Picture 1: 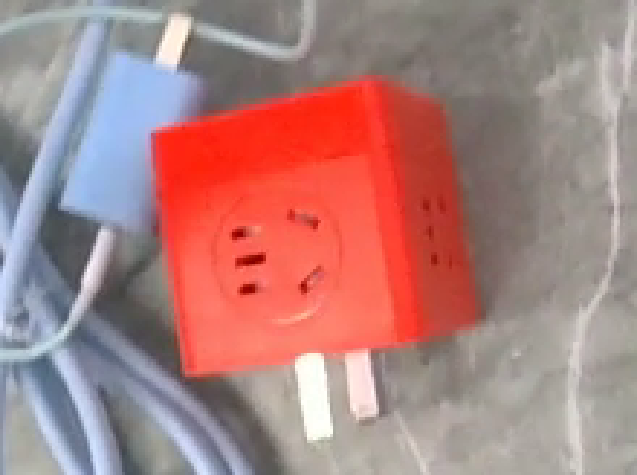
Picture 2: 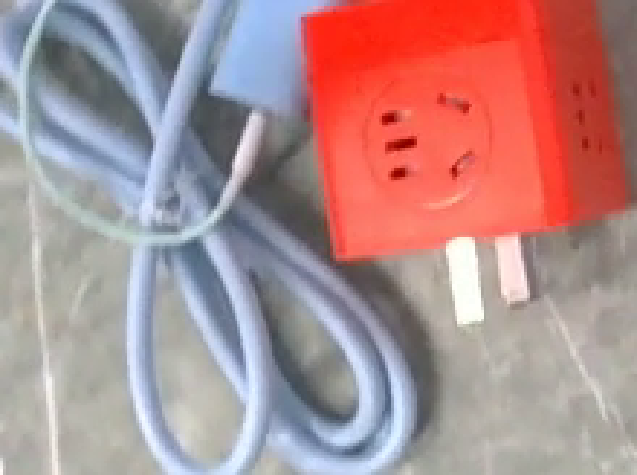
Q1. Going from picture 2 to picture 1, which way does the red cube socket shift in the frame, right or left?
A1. left

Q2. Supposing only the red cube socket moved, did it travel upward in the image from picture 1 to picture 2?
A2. yes

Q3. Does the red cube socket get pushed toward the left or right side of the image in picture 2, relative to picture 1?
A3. right

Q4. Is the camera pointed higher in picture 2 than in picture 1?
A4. no

